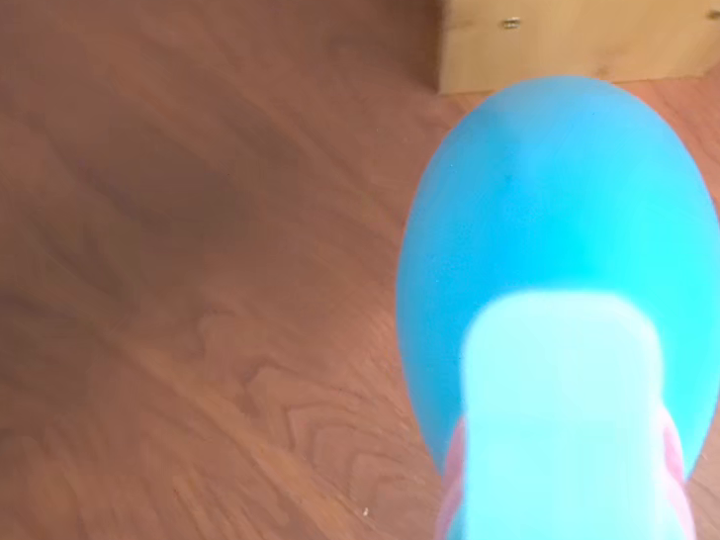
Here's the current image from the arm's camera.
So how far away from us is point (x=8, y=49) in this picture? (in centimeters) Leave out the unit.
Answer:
36.2
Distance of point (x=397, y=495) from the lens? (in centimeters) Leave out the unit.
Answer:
31.9
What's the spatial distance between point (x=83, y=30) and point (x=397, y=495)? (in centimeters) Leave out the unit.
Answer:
24.8
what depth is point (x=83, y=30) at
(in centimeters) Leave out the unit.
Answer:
36.1
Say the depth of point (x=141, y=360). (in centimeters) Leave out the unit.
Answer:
33.8
